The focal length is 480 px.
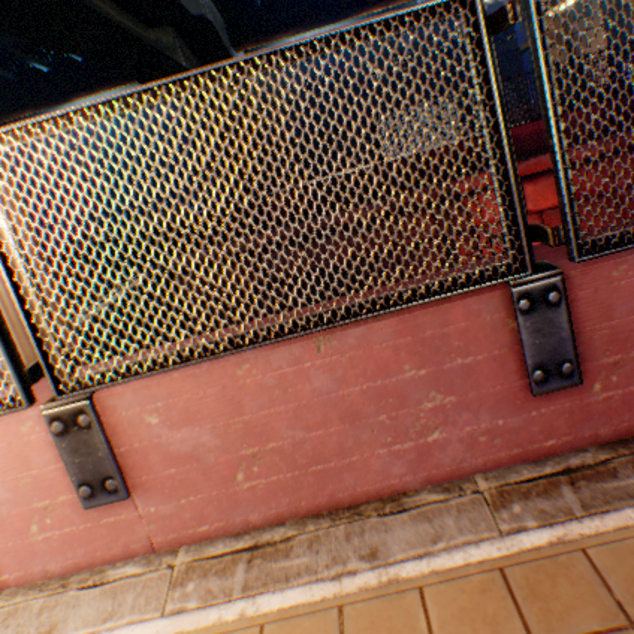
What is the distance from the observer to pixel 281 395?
2.47 meters

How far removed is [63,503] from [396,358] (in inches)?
75.1

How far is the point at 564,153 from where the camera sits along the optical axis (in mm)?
1904

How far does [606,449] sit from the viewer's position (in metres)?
2.50

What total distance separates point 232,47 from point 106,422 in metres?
23.8

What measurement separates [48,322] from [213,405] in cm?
86

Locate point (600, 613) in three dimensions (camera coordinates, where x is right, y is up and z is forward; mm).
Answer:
(1024, -1049, 1876)

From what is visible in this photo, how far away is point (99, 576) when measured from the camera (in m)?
2.74

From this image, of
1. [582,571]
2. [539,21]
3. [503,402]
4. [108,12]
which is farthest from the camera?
[108,12]

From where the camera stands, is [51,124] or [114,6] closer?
[51,124]

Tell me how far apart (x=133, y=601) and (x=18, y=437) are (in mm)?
990

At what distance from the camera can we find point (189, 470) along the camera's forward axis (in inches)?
103

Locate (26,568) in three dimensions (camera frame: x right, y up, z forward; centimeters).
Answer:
(-158, -134, 282)

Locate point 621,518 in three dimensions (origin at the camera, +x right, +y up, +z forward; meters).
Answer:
(1.32, -0.85, 2.19)

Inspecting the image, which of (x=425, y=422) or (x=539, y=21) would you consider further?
(x=425, y=422)

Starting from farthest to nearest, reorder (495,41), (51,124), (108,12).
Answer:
1. (495,41)
2. (108,12)
3. (51,124)

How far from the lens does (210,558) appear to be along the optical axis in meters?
2.62

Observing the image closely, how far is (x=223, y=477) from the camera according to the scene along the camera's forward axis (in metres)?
2.63

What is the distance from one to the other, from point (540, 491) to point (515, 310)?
88cm

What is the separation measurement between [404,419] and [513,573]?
0.76 m

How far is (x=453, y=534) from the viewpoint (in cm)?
235

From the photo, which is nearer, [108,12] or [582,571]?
[582,571]

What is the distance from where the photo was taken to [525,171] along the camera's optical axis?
12.0 meters
